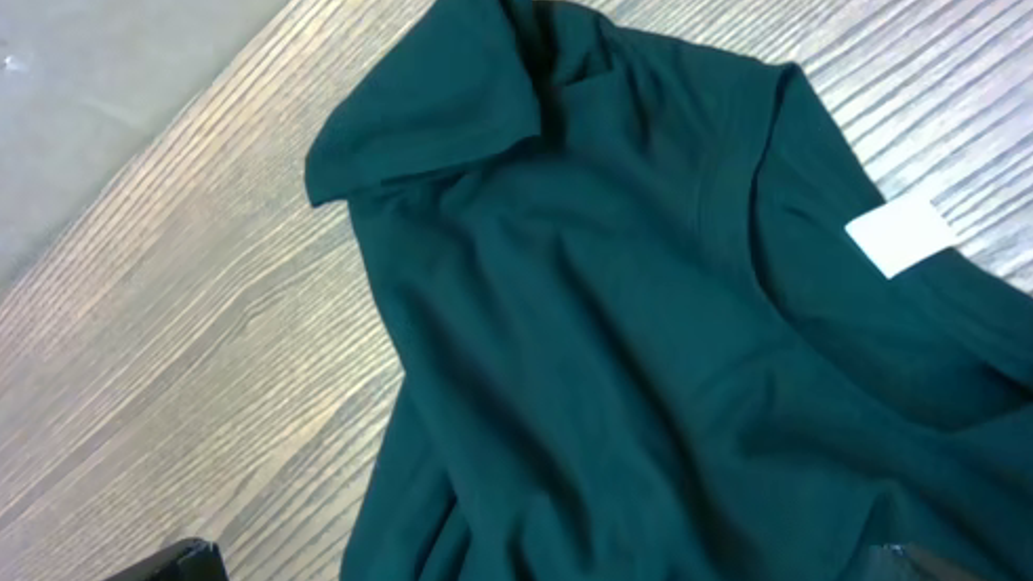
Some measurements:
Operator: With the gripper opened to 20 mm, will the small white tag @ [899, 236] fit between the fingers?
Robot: no
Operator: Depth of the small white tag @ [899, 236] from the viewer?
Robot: ~11.3 in
